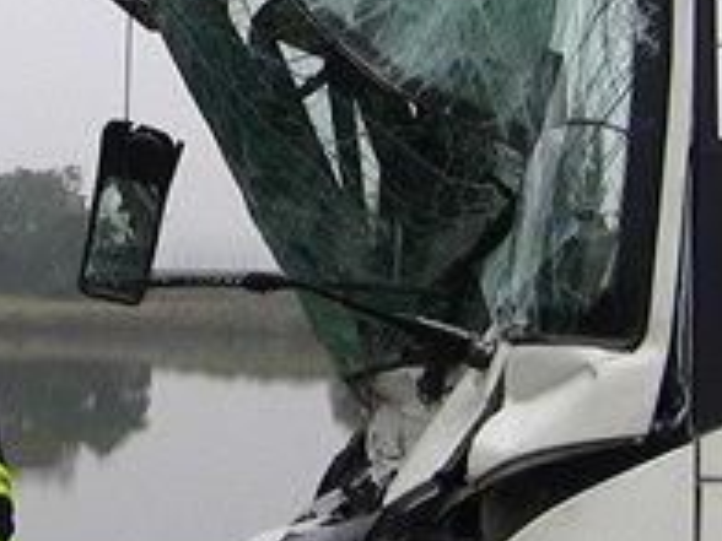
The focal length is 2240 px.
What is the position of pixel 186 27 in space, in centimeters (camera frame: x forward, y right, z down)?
(582, -45, -63)

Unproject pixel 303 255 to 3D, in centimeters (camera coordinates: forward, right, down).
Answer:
(578, -15, -4)

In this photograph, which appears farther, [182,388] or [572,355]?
[182,388]

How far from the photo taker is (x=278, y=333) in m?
6.29

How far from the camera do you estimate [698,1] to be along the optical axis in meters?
4.29

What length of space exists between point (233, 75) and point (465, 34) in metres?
1.24

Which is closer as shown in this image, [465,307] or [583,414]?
[583,414]

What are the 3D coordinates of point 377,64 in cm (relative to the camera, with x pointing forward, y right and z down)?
(476, 3, -44)

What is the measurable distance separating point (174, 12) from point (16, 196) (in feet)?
14.6

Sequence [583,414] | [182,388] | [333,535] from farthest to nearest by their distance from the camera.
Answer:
[182,388], [333,535], [583,414]

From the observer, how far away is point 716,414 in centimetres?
426

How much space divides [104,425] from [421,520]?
11036 mm

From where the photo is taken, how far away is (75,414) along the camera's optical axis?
15.9m

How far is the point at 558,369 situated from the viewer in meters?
4.24

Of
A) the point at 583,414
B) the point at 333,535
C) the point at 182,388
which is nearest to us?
the point at 583,414

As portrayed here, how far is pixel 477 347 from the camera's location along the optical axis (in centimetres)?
454

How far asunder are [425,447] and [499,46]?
85 centimetres

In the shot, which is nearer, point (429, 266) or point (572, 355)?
point (572, 355)

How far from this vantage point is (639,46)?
4.29 metres

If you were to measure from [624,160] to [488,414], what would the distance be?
1.80 ft

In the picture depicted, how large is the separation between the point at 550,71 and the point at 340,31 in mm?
516

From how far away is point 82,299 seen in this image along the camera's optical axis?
582 cm

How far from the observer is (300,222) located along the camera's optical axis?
5811 millimetres
